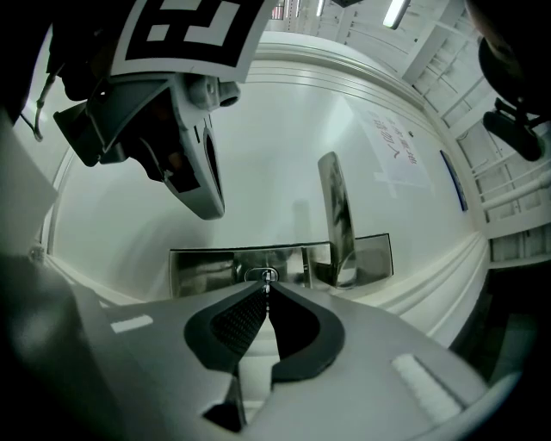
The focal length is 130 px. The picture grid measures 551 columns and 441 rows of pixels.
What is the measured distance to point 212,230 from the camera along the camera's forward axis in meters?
0.16

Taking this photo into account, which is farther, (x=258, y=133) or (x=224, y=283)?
(x=258, y=133)

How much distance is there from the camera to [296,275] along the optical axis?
141mm

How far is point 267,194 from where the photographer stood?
178mm

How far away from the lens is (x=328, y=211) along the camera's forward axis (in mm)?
120

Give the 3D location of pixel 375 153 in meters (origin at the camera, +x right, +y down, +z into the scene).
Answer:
(0.216, -0.137, 0.220)

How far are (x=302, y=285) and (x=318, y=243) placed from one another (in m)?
0.06

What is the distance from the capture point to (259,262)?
0.15m

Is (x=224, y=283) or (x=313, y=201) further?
(x=313, y=201)

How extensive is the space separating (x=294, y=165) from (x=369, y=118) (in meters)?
0.31

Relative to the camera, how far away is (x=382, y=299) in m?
0.14

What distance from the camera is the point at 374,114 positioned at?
266 millimetres

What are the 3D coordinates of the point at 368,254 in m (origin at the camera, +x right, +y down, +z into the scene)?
(0.139, 0.054, 0.163)

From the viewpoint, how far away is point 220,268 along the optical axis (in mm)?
145

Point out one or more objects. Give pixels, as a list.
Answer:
- keyhole (263, 276)

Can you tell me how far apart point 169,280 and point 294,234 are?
18.0 centimetres

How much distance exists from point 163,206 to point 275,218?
171 mm
